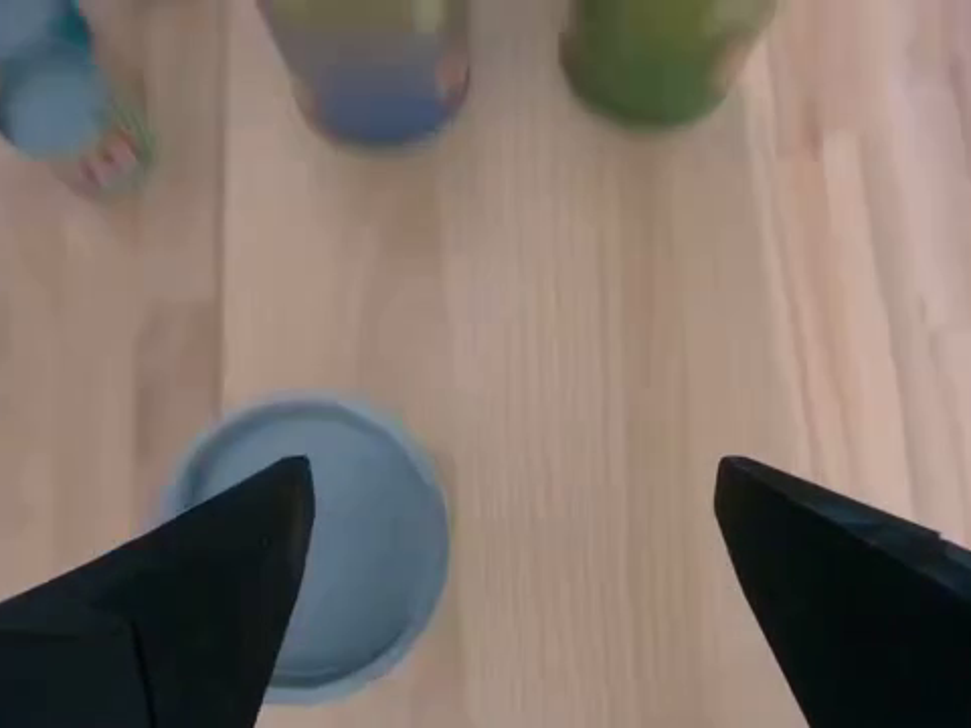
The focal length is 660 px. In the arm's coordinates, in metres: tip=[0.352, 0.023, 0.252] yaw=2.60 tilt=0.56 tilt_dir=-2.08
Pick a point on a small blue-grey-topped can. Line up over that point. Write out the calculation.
Small blue-grey-topped can: pixel (7, 31)
Spot straight below the gripper: (500, 492)
Error right in the image ≈ -0.286 m
Error up in the image ≈ 0.267 m
Image right, in the arm's axes = (cos(yaw), sin(yaw)) = (cos(2.60), sin(2.60)) = (-0.857, 0.516)
Image up, in the arm's axes = (-sin(yaw), cos(yaw)) = (-0.516, -0.857)
Move = error right × image right + error up × image up = -0.286 × (-0.857, 0.516) + 0.267 × (-0.516, -0.857) = (0.107, -0.376) m
Goal = tip + move = (0.352, 0.023) + (0.107, -0.376) = (0.459, -0.353) m
Distance to move = √(0.107² + (-0.376)²) = 0.391 m
Lined up before moving (within 0.02 m)? 0.391 ≥ 0.02, so no
